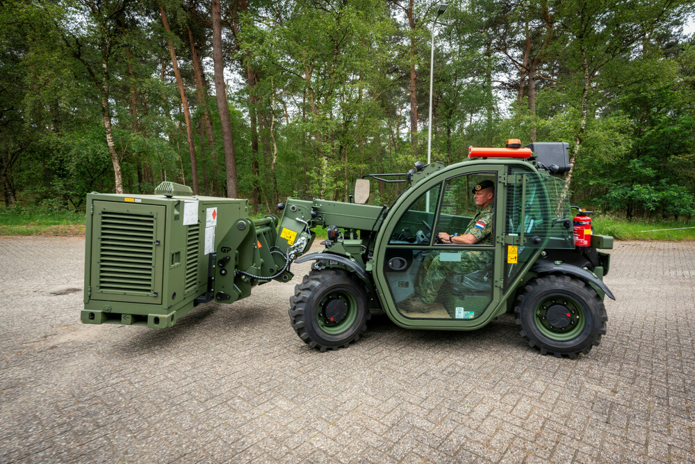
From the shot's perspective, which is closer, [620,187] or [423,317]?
[423,317]

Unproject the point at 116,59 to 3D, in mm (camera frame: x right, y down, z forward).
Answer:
(-10638, -7934, 15336)

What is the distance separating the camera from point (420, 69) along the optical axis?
1725cm

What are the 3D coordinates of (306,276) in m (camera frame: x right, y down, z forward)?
(-0.46, 0.49, 3.70)

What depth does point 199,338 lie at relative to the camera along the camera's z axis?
3.89m

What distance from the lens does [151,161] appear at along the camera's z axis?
1912 centimetres

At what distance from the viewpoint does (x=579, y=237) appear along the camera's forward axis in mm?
3641

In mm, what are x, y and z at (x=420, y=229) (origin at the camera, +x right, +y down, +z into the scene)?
(782, -22, 3555)

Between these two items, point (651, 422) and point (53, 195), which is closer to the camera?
point (651, 422)

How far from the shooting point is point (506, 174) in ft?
11.0

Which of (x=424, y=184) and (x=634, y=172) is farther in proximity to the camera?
(x=634, y=172)

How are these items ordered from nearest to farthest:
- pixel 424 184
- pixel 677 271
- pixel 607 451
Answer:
pixel 607 451, pixel 424 184, pixel 677 271

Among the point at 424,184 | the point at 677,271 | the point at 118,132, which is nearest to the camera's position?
the point at 424,184

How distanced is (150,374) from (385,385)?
84.0 inches

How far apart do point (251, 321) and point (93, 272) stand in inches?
74.0

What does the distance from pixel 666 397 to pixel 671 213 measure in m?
20.9

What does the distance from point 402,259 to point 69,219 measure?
17.7 metres

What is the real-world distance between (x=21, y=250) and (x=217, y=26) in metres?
9.95

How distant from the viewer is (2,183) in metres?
19.1

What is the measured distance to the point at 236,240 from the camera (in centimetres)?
402

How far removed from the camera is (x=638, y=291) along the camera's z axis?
610cm

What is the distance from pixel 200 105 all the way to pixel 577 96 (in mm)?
18845

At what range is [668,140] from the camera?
55.5 feet
